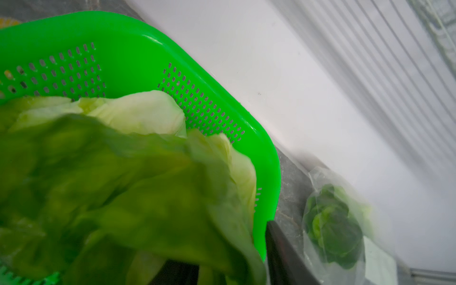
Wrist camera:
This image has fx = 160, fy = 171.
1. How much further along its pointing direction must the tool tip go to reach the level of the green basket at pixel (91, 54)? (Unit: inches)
approximately 4.8 in
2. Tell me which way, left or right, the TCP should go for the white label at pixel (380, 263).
right
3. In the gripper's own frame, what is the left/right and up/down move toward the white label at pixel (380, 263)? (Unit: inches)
9.3 in to the right and 7.3 in down
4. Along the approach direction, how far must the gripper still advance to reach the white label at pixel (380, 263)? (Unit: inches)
approximately 3.1 in
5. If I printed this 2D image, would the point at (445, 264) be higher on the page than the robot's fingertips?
no
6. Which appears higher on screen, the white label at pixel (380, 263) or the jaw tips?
the jaw tips
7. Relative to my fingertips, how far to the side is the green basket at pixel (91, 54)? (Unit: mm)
142 mm to the left
